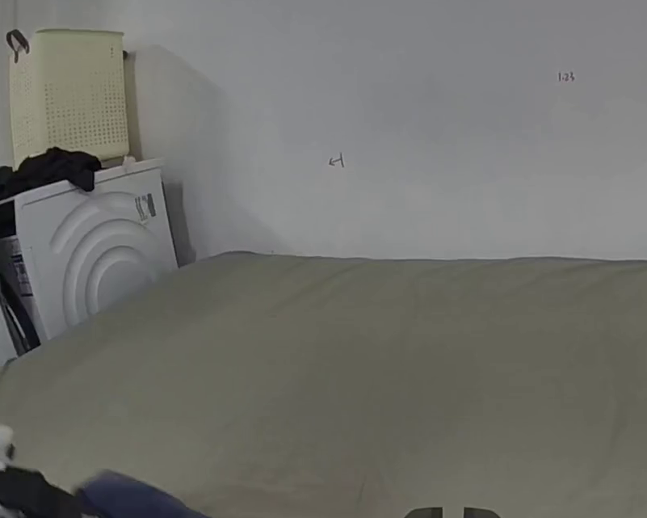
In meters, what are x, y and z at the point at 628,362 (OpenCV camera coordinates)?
(0.412, 0.138, 0.516)

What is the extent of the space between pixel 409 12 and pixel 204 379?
3.318ft

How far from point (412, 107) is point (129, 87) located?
3.602 ft

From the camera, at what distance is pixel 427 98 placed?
1.149 m

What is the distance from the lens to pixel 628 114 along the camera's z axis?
3.017ft

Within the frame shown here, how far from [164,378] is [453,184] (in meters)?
0.850

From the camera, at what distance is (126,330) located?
0.939 meters

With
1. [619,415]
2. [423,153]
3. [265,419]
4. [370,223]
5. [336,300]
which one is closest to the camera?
[619,415]

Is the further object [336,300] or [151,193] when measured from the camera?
[151,193]

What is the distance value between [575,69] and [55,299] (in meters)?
1.427

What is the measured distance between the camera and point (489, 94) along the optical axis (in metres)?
1.072

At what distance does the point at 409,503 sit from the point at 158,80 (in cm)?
160.5

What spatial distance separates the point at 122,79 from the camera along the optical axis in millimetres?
1510

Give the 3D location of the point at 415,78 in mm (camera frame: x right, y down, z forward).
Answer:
(220, -480, 1150)

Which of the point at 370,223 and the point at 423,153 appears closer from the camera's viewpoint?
the point at 423,153

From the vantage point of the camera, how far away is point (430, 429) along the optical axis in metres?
0.477

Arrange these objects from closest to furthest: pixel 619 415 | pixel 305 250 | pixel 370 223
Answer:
pixel 619 415 < pixel 370 223 < pixel 305 250

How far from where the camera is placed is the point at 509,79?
1039 mm

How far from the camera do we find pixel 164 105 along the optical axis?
1562 millimetres

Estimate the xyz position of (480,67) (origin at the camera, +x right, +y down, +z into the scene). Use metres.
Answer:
(0.369, -0.499, 1.066)

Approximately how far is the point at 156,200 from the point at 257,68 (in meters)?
0.511

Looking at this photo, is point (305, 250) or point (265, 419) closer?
point (265, 419)

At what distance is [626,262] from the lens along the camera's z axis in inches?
36.32
